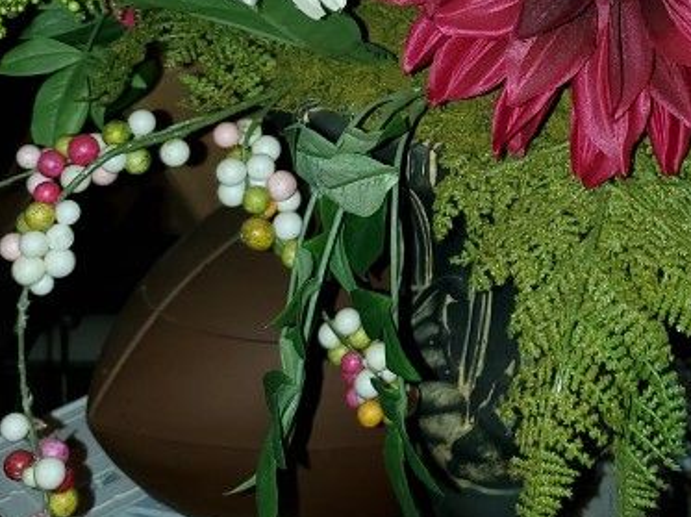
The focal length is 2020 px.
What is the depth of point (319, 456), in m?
0.943
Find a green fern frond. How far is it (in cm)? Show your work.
Pixel: (604, 291)
Endpoints: (549, 123), (660, 479)
Apparent size = √((660 - 549)² + (479 - 123)²) = 373 px
True size ≈ 13.7 cm
Depth = focal length × true size / apparent size = 2020 × 13.7 / 373 = 74.2 cm
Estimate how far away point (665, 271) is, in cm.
73.7
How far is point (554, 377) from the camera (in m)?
0.750
